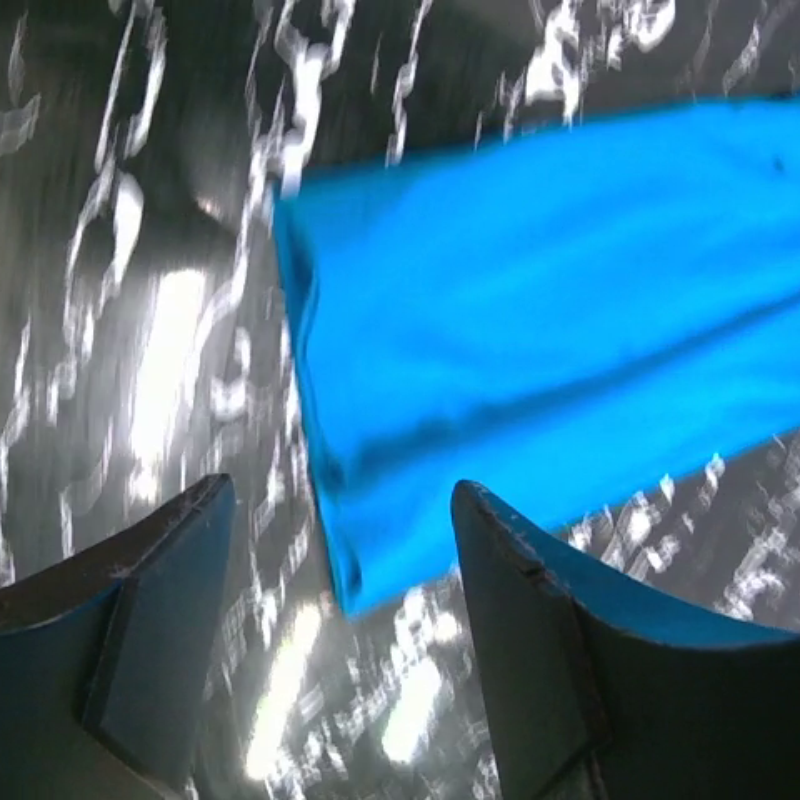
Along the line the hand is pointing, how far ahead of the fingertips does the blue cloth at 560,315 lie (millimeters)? 146
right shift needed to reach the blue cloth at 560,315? Yes
